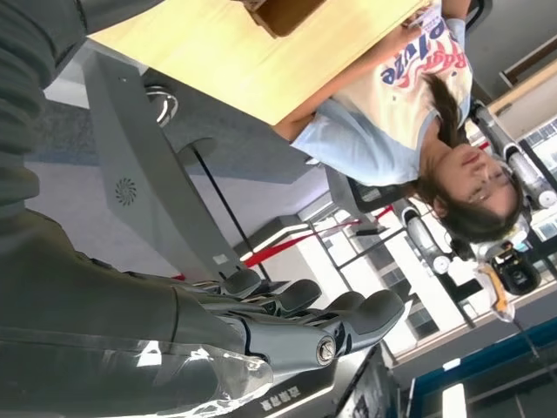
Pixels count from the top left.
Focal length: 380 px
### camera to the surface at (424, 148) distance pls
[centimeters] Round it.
It's 93 centimeters away.

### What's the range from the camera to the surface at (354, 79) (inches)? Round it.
Close to 33 inches.

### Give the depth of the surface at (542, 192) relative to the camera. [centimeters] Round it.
The depth is 167 centimeters.

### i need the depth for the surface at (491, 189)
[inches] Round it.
It's 32 inches away.

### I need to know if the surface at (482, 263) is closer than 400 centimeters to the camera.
yes

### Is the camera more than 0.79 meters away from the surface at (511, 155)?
yes

